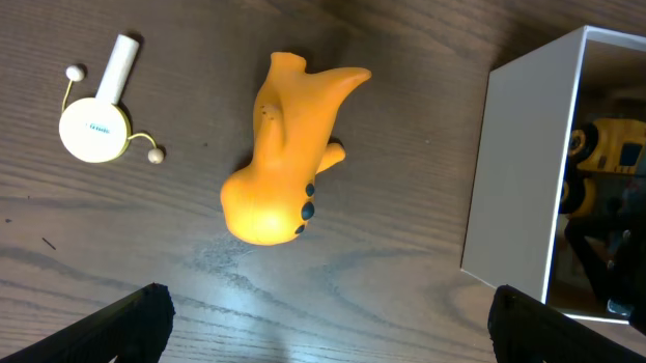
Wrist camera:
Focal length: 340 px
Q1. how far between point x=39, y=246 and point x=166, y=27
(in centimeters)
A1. around 20 cm

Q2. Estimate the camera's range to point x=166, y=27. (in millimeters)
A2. around 276 mm

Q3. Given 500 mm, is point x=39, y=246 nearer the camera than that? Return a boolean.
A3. true

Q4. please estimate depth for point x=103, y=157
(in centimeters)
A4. around 27 cm

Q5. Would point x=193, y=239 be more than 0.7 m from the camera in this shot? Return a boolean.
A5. false

